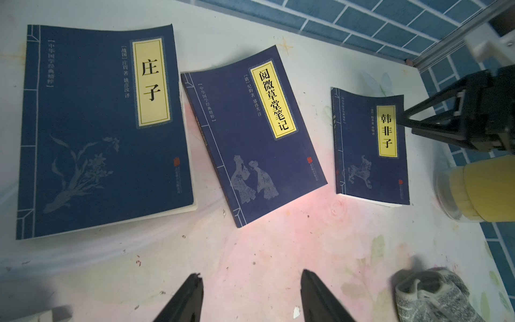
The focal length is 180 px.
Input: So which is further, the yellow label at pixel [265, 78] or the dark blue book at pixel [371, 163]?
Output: the dark blue book
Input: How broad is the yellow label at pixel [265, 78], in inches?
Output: approx. 1.1 inches
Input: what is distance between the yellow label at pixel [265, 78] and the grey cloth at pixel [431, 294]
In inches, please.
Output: approx. 14.4 inches
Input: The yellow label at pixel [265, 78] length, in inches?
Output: approx. 3.5 inches
